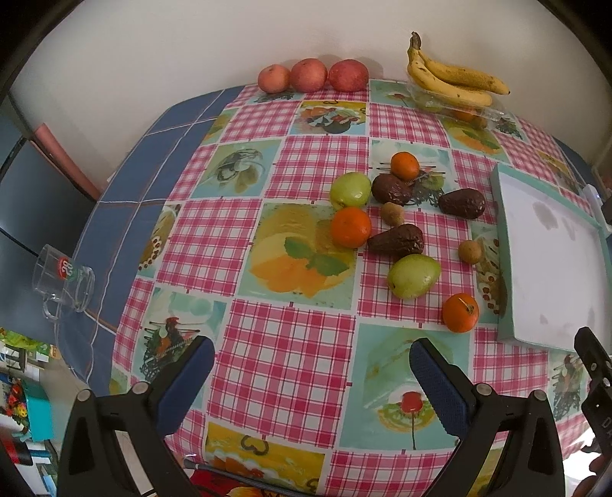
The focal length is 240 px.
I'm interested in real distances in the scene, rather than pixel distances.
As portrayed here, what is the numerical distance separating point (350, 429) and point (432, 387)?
0.398 ft

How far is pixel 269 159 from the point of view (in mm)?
298

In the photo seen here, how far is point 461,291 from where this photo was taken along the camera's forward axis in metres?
0.198

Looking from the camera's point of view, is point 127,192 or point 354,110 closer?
point 354,110

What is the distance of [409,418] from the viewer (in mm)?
159

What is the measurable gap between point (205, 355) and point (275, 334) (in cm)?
11.8

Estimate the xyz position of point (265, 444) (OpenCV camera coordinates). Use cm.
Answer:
(-3.9, 15.5, 16.3)

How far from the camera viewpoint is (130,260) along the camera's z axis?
272 millimetres

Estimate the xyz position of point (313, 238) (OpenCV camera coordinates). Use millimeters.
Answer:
(4, -31, 242)

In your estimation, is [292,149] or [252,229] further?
[292,149]

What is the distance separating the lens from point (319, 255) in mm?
233

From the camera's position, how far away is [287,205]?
262 millimetres

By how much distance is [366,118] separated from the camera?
1.006 ft

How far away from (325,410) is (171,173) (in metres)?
0.410

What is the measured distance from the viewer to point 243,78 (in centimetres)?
42.2

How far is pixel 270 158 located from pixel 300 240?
143 mm

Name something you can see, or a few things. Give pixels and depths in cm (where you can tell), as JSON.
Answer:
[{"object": "glossy green pear", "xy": [413, 276], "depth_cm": 17.8}, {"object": "clear glass mug", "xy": [63, 277]}, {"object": "clear plastic tub", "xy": [463, 109]}, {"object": "counter", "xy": [283, 359], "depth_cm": 19.6}, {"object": "rounder green fruit", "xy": [351, 190], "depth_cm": 22.2}]

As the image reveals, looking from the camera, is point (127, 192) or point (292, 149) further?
point (127, 192)
